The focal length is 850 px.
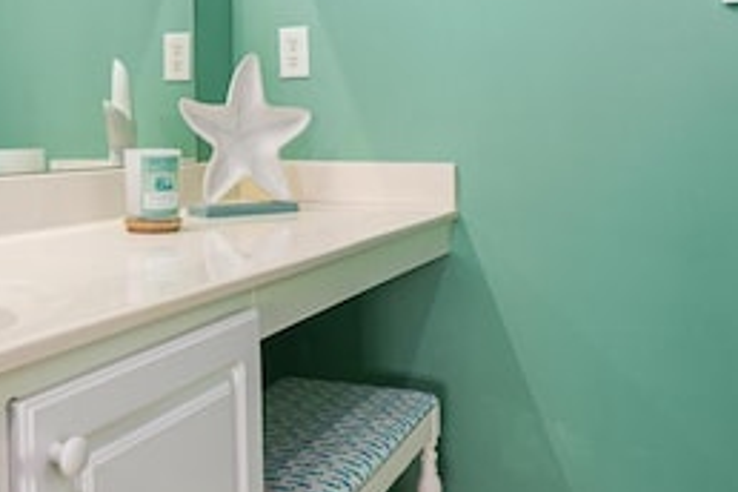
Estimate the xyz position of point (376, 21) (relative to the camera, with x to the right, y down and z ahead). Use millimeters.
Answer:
(15, -502, 1834)

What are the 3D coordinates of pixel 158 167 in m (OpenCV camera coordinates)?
(-0.37, -0.14, 1.48)

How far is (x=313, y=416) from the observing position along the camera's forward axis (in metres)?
1.63

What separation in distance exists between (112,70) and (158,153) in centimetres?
34

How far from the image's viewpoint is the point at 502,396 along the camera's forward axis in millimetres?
1867

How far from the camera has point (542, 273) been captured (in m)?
1.79

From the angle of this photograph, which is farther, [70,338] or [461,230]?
[461,230]

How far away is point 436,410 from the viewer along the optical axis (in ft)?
5.78

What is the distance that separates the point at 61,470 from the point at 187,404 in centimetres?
21

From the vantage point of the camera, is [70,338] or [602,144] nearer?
[70,338]

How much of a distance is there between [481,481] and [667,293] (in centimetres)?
58

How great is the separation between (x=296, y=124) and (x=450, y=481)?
851 mm

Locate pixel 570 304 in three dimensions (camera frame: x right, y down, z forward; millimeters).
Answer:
(411, 112, 1779)

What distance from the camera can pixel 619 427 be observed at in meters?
1.78

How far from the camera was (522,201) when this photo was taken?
1.78 meters

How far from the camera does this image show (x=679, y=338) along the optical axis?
1.71 m

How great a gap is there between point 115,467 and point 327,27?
1.25 metres

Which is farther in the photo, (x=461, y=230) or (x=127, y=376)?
(x=461, y=230)

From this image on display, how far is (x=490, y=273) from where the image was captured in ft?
6.01

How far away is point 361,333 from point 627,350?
1.89ft

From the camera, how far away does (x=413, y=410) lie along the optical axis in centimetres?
169
